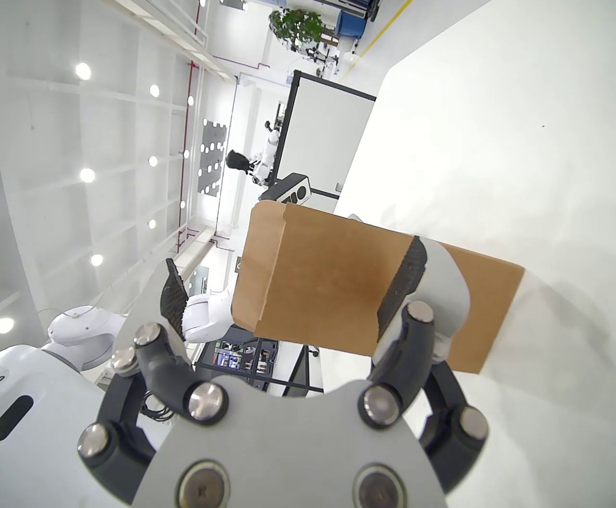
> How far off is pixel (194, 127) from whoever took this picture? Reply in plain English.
The depth is 19.1 ft.
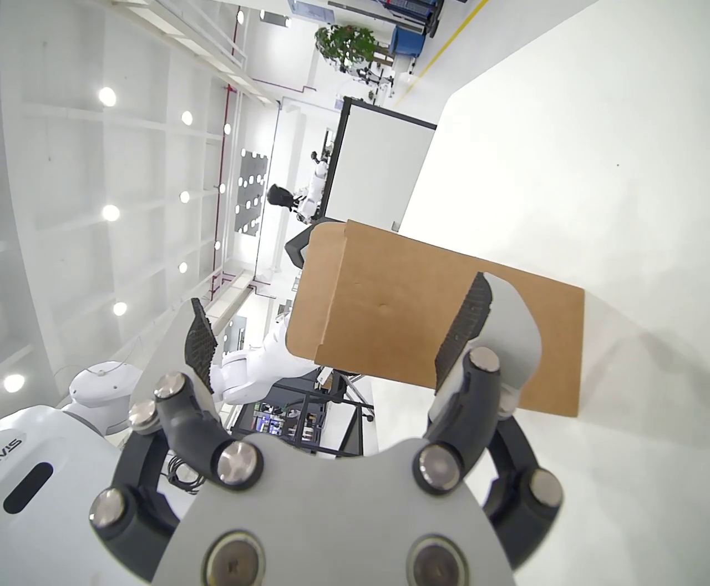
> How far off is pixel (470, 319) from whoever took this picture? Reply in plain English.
The depth is 0.3 ft.
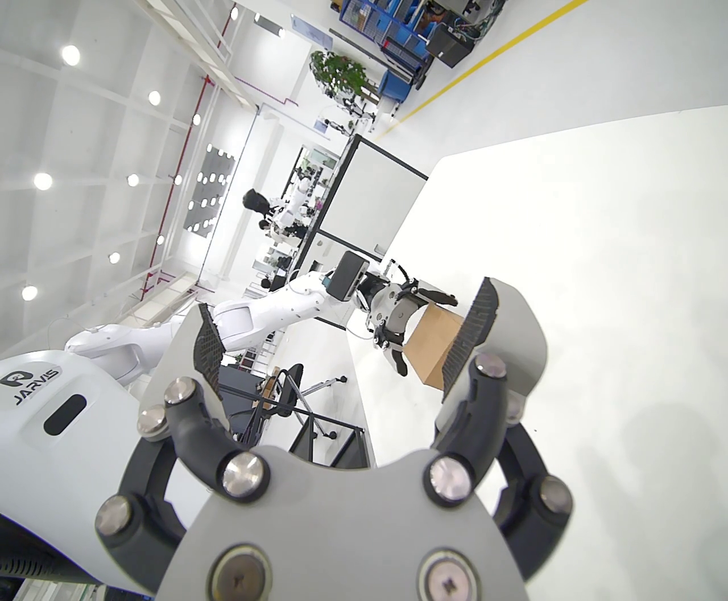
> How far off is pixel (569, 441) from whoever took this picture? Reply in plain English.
The depth is 0.7 ft.
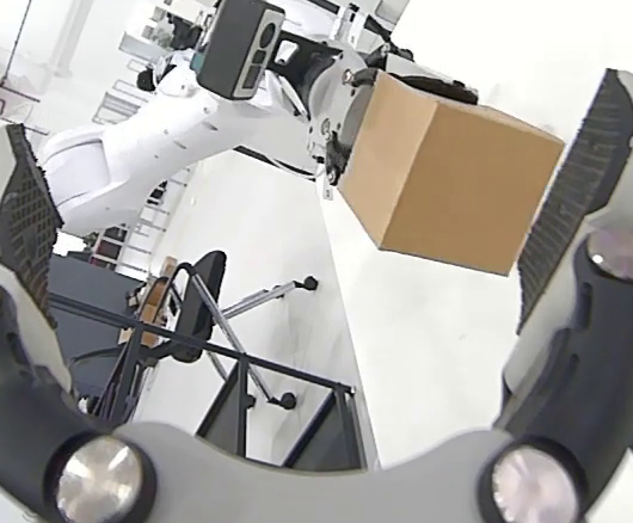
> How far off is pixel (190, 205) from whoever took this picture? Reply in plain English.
The depth is 18.0 ft.
